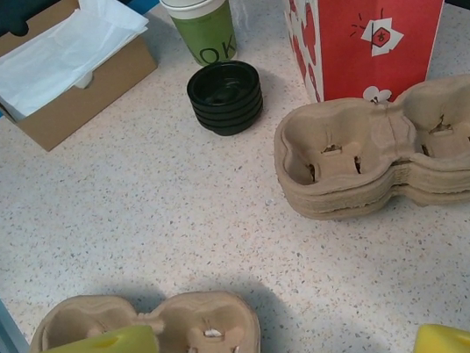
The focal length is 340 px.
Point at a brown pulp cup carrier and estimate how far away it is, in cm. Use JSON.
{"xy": [450, 142], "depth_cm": 32.2}
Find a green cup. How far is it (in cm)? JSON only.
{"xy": [202, 21], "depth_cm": 43.3}
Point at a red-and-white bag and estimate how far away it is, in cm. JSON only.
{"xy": [359, 48], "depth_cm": 30.8}
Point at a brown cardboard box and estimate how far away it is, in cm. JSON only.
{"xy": [62, 116], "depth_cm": 47.1}
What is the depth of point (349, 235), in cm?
36.0
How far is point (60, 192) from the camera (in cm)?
44.8
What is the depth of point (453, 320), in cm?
30.7
